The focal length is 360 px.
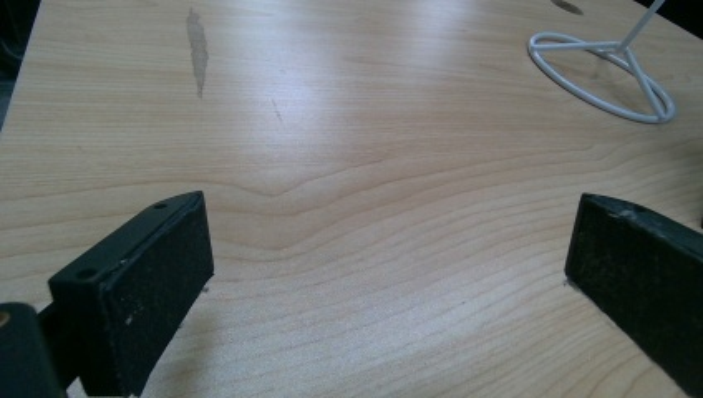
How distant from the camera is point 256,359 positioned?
0.10 metres

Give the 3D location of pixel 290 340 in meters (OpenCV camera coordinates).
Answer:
(-0.018, 0.043, 0.108)

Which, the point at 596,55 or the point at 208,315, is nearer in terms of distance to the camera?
the point at 208,315

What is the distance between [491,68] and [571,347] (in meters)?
0.21

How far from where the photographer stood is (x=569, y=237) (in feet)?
0.55

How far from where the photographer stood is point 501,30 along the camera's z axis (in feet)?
1.12

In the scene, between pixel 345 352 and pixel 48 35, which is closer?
pixel 345 352

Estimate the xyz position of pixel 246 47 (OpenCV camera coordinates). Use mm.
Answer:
(-60, -88, 208)

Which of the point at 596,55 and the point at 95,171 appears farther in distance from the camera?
the point at 596,55

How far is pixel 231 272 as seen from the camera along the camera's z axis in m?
0.12

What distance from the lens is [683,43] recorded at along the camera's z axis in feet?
1.61

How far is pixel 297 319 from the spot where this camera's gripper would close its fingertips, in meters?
0.04

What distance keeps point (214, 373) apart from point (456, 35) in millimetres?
305

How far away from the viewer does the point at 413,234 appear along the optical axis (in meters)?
0.15

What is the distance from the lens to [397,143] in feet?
0.61

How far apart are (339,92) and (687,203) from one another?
0.736 ft

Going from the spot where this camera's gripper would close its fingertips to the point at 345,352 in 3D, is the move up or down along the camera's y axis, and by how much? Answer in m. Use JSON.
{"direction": "down", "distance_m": 0.041}

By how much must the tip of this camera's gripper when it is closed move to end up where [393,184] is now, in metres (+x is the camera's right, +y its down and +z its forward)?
(0.009, -0.013, 0.051)

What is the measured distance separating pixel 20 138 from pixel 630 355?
0.793ft

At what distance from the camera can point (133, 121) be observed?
15.0 cm

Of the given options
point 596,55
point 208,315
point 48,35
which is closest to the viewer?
point 208,315

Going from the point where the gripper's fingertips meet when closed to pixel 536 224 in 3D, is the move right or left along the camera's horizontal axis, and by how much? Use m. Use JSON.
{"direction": "right", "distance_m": 0.078}

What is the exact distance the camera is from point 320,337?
111 millimetres

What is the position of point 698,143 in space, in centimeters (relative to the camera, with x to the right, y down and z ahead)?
(28.2, -4.4, 28.8)

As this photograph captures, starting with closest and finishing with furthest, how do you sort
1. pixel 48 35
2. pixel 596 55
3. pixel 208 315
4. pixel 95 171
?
1. pixel 208 315
2. pixel 95 171
3. pixel 48 35
4. pixel 596 55

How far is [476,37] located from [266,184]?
25.7 cm

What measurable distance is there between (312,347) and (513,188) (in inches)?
5.21
